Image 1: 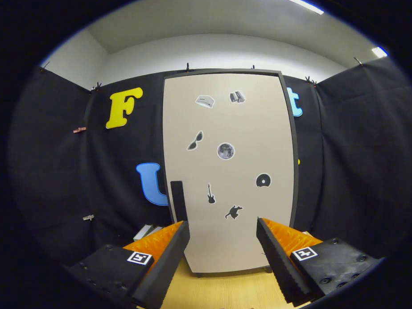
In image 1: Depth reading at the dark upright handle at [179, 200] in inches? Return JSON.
{"result_in": 14.4}
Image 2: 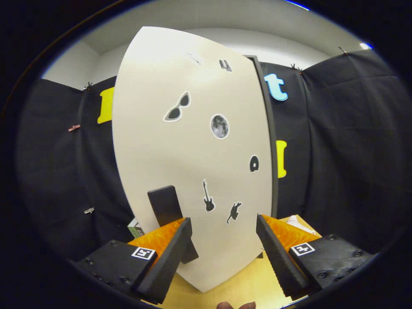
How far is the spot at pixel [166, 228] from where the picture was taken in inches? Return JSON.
{"result_in": 4.6}
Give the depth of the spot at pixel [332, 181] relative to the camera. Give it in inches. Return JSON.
{"result_in": 28.5}
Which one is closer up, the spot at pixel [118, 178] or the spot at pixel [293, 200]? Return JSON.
{"result": "spot at pixel [118, 178]"}
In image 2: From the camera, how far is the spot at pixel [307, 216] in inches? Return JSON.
{"result_in": 38.3}
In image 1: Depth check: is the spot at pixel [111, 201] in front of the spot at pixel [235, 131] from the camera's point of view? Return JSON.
{"result": false}
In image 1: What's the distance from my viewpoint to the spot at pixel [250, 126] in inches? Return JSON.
{"result_in": 14.4}
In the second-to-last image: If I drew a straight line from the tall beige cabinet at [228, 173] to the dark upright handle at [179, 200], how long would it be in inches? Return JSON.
{"result_in": 6.2}
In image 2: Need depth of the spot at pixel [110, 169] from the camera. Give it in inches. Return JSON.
{"result_in": 32.3}
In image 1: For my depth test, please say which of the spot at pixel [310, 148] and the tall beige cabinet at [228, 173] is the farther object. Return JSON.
{"result": "spot at pixel [310, 148]"}
